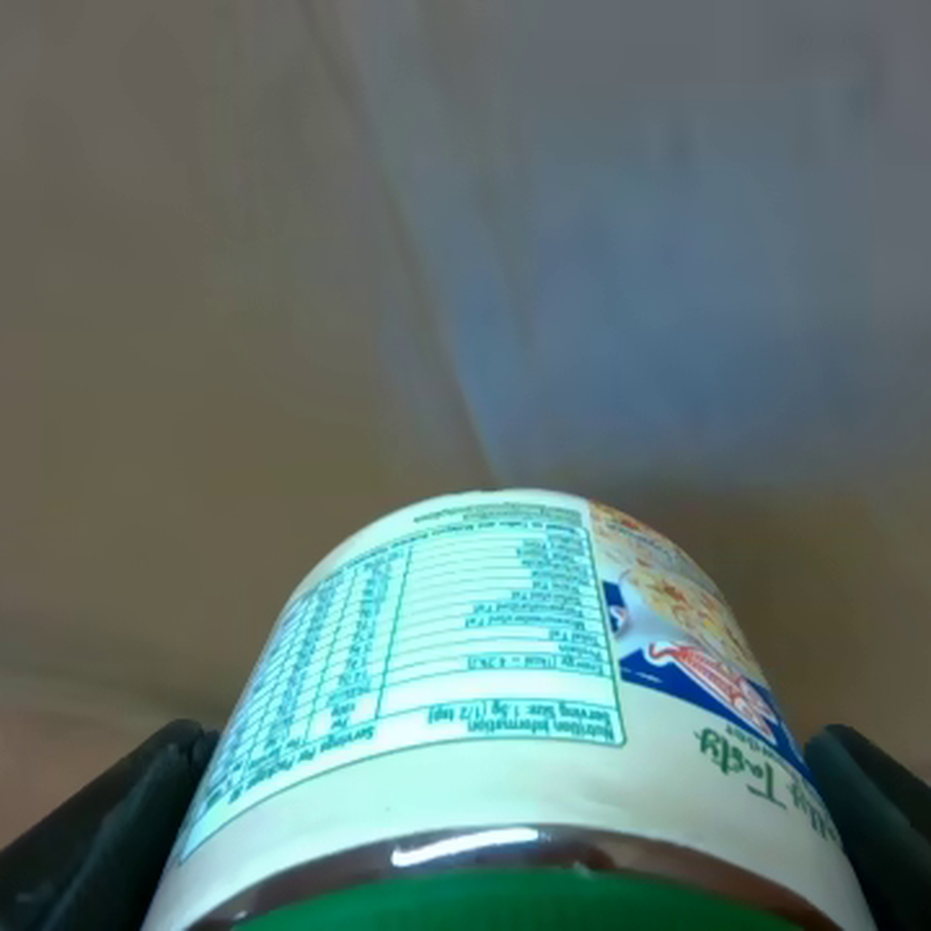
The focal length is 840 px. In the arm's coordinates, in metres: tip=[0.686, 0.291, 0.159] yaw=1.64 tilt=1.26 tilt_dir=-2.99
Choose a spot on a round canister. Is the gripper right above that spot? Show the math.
Round canister: at (515, 699)
Spot straight below the gripper: (529, 769)
Offset right in the image ≈ 0.006 m
Offset up in the image ≈ -0.007 m (measured parallel to the ground, though from here the point appears above the landing spot)
Image right, in the arm's axes = (cos(yaw), sin(yaw)) = (cos(1.64), sin(1.64)) = (-0.069, 0.998)
Image up, in the arm's axes = (-sin(yaw), cos(yaw)) = (-0.998, -0.069)
Move = offset right × image right + offset up × image up = 0.006 × (-0.069, 0.998) + (-0.007) × (-0.998, -0.069) = (0.007, 0.006) m
Target = tip + move = (0.686, 0.291) + (0.007, 0.006) = (0.693, 0.297) m
Distance to move = √(0.007² + 0.006²) = 0.009 m
Lined up (within 0.02 m)? 0.009 < 0.02, so yes
